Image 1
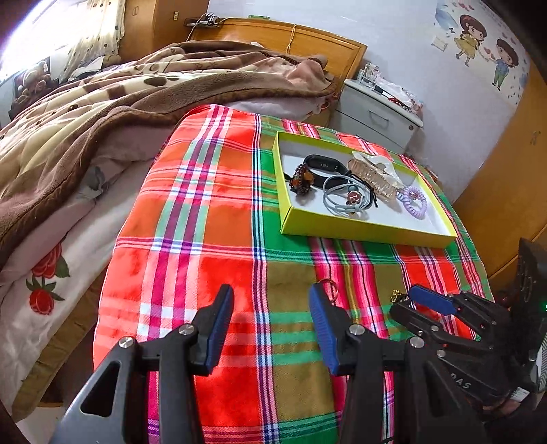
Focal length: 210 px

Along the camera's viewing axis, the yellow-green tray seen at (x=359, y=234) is 7.8 inches out.
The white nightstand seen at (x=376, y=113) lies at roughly 28.9 inches from the camera.
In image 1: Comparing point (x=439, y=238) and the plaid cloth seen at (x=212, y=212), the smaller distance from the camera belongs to the plaid cloth seen at (x=212, y=212).
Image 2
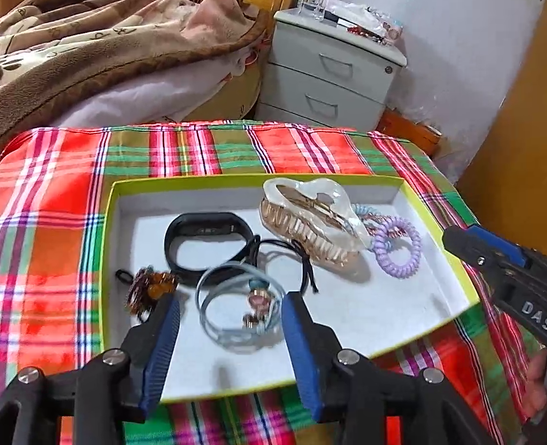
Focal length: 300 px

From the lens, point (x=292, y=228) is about 8.7 inches away.
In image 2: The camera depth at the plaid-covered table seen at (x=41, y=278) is 6.0 inches.
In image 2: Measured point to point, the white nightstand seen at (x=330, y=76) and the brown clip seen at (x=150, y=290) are 32.8 inches apart.
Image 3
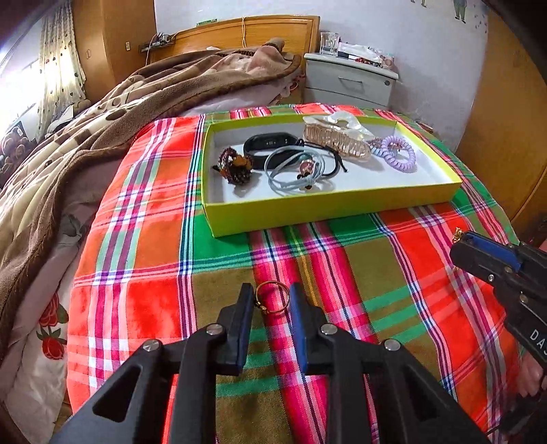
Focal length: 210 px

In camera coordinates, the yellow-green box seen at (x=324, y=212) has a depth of 6.2 inches.
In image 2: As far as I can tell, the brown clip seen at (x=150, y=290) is 5.9 inches from the camera.
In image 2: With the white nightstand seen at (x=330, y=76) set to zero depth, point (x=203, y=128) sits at -19.0 inches.
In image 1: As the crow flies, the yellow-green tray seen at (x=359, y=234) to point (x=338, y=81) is 36.8 inches.
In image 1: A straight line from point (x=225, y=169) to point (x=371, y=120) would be 34.0 inches long.
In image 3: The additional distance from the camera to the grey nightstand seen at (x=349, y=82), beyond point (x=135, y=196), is 18.7 inches.
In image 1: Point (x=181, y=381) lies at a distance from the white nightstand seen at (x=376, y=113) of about 40.5 inches.
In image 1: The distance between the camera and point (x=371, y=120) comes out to 30.2 inches.
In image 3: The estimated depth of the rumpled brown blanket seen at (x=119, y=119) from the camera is 12.7 inches.
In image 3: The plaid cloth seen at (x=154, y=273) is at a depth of 5.3 inches.
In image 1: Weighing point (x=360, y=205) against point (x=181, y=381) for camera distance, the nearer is point (x=181, y=381).
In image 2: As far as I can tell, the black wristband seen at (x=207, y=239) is 8.5 inches from the camera.
